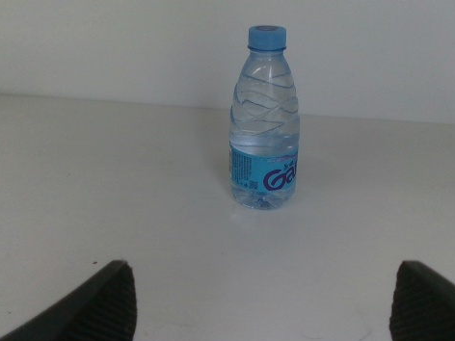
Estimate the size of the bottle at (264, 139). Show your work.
True span: about 16.8 cm
Endpoints: (264, 25), (264, 209)
Span in the image = 209 - 25 = 184 px
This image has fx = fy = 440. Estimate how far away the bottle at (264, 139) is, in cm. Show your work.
Distance = focal length * true span / span in the image = 440 * 16.8 / 184 = 40.2 cm
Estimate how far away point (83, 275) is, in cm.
34.6
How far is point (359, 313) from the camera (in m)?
0.317
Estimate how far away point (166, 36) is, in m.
0.604
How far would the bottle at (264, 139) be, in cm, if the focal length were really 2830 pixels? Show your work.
Distance = focal length * true span / span in the image = 2830 * 16.8 / 184 = 258.4 cm
